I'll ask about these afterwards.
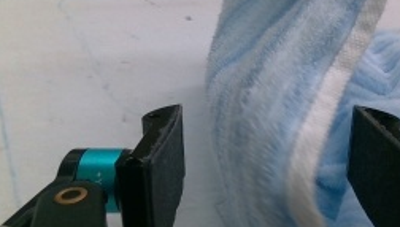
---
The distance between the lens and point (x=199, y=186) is 16.0 cm.
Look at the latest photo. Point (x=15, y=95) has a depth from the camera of 19.2 cm.
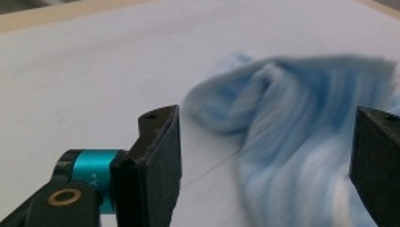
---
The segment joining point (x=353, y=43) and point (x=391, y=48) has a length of 5.2 cm.
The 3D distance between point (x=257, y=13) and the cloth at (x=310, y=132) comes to 25.7 cm.
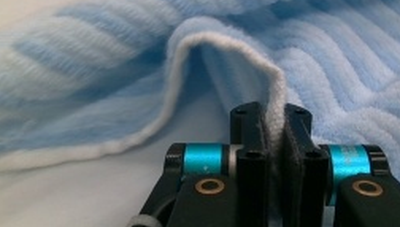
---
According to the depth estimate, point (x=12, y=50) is 10.5 cm from the camera.
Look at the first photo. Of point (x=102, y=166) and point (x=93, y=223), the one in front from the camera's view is point (x=93, y=223).
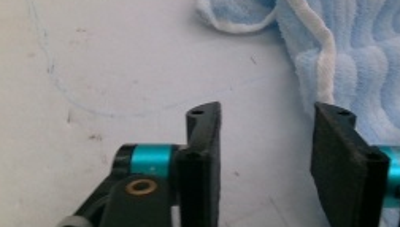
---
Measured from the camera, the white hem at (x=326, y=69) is 13.7 cm away.
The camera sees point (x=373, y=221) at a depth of 7.3 cm.
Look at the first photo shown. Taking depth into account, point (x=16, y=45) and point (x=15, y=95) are 5.3 cm apart.
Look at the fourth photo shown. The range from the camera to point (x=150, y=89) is 15.9 cm.
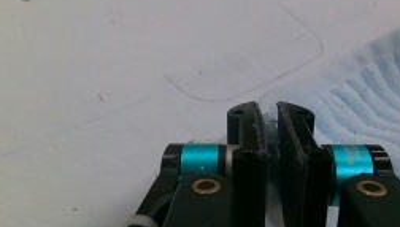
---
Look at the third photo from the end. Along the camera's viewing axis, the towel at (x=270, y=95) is 10.3 cm out.
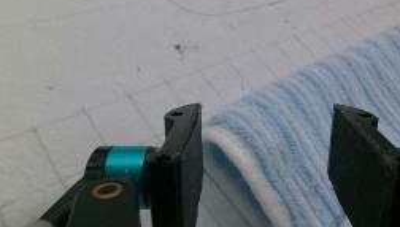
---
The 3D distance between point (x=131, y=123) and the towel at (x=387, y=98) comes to 15.7 cm.
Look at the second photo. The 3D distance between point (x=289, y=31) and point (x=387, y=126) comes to 34.0 cm.
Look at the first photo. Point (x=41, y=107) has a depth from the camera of 18.8 cm.
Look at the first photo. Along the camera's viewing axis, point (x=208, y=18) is 30.2 cm out.
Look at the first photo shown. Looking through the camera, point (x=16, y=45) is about 22.9 cm away.
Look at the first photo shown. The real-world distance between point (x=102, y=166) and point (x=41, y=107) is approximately 12.4 cm.
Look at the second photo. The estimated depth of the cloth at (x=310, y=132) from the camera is 21.4 cm.
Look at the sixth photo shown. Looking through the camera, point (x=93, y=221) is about 6.2 cm away.
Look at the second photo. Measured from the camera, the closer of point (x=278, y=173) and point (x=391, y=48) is point (x=278, y=173).
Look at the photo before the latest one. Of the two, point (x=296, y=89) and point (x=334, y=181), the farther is point (x=296, y=89).
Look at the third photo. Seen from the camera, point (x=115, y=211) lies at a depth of 11.8 cm.
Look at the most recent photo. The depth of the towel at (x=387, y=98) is 20.5 cm.
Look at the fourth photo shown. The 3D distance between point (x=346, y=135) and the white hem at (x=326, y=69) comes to 6.3 cm.
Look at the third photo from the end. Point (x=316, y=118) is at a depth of 10.2 cm.
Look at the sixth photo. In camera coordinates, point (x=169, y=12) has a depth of 20.1 cm.
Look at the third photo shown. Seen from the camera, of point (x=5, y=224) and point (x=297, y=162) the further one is point (x=5, y=224).
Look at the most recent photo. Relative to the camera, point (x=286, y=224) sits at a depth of 11.2 cm.
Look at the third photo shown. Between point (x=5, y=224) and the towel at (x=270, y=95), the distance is 9.5 cm.
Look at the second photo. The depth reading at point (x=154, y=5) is 41.0 cm.
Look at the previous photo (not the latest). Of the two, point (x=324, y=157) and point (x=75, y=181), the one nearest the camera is point (x=324, y=157).
